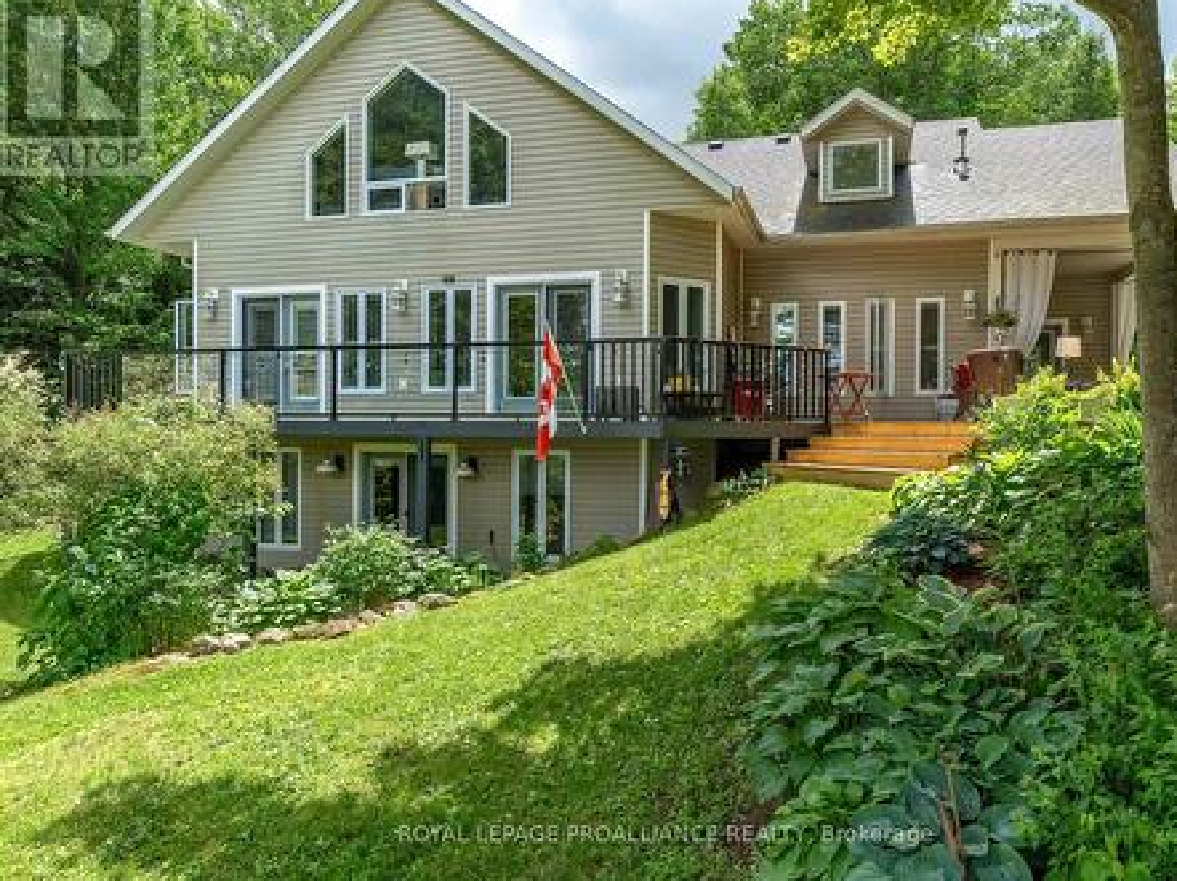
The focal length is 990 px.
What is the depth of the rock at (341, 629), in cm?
848.0
